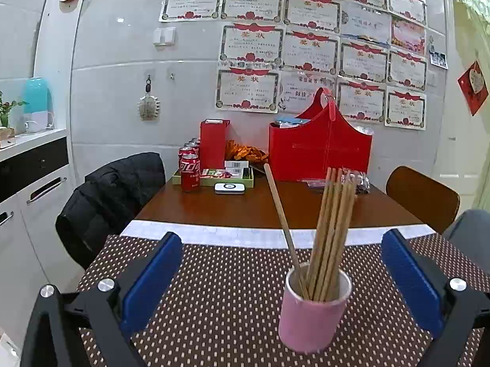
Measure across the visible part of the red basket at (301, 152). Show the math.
Physical size ≈ 33.5 cm
Opposite edges: (269, 138), (355, 129)
Size in pixels = √((355 − 269)² + (138 − 129)²) = 86 px
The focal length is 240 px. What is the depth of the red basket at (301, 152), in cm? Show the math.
Distance from the camera = focal length × physical size / size in pixels = 240 × 33.5 / 86 = 93.5 cm
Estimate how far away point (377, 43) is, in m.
1.02
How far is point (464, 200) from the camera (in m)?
1.55
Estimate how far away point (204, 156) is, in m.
0.91
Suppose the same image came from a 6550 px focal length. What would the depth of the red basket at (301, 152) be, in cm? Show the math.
Distance from the camera = focal length × physical size / size in pixels = 6550 × 33.5 / 86 = 2551.5 cm
